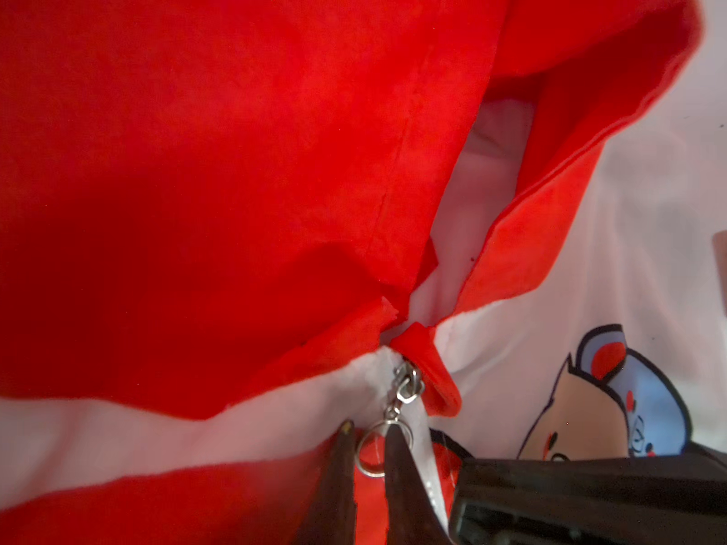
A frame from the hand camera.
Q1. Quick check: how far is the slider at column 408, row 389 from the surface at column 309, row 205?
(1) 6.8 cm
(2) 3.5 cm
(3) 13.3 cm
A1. 1

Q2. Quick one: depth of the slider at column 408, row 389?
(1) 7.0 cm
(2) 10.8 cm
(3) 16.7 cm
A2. 2

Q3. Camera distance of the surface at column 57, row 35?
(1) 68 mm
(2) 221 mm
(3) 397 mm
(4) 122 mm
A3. 1

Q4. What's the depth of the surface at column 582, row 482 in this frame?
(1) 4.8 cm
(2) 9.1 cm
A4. 2

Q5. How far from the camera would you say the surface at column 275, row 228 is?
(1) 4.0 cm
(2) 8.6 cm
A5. 2

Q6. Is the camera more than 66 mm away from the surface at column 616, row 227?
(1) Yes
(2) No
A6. 1

